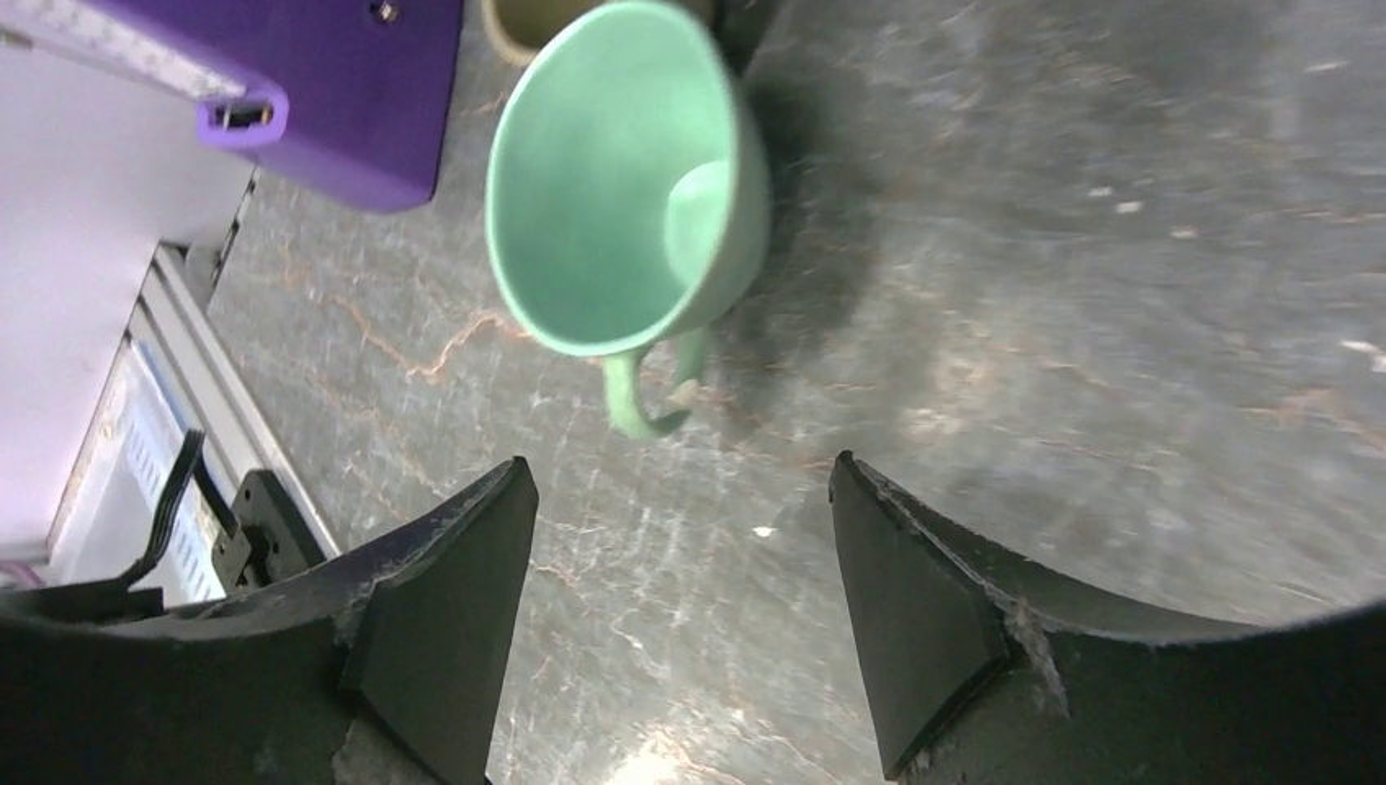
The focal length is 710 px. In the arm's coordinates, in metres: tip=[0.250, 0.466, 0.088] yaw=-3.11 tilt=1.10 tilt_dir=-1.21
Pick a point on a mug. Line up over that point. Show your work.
Mug: at (628, 175)
Spot straight below the gripper: (817, 475)
Gap right in the picture ≈ -0.055 m
Gap up in the picture ≈ 0.098 m
Picture right, in the arm's axes = (cos(yaw), sin(yaw)) = (cos(-3.11), sin(-3.11)) = (-1.000, -0.032)
Picture up, in the arm's axes = (-sin(yaw), cos(yaw)) = (0.032, -1.000)
Move = gap right · picture right + gap up · picture up = -0.055 · (-1.000, -0.032) + 0.098 · (0.032, -1.000) = (0.058, -0.096) m
New position = tip + move = (0.250, 0.466) + (0.058, -0.096) = (0.308, 0.370) m
Length of the move = √(0.058² + (-0.096)²) = 0.112 m
Lined up before the move (within 0.02 m)? 0.112 ≥ 0.02, so no
